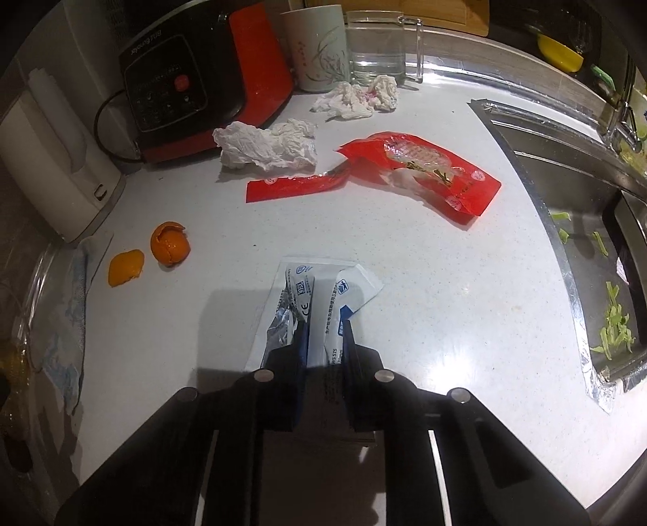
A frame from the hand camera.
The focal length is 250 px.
### how far apart pixel 415,323 and pixel 517,304
(Unit: centimetres)
~7.1 centimetres

### Tell me if pixel 517,304 is beyond 20 centimetres from the camera.
No

### So how far away from us is pixel 434,213 in this picture? (Unit: centimetres)
The depth is 16.1 centimetres.

